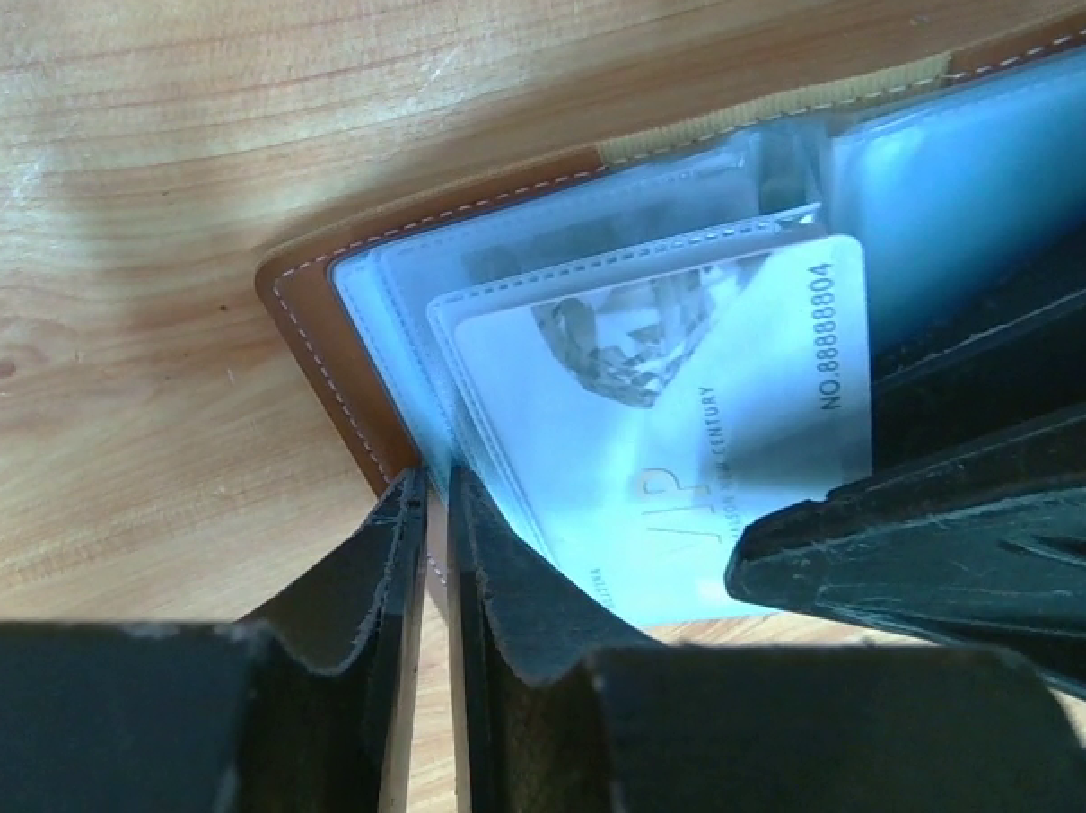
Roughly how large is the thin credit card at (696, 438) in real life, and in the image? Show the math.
Real size ≈ 6.3 cm
Opposite edges: (479, 470), (869, 413)
Size in pixels = sqrt((869 - 479)^2 + (470 - 413)^2) = 394 px
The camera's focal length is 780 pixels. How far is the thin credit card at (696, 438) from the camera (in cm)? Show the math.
Depth = focal length * real size / size in pixels = 780 * 6.3 / 394 = 12.5 cm
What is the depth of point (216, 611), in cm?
15.4
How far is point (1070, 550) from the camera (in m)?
0.092
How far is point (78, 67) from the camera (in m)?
0.107
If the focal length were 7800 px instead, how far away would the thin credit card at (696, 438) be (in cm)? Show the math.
Depth = focal length * real size / size in pixels = 7800 * 6.3 / 394 = 124.7 cm
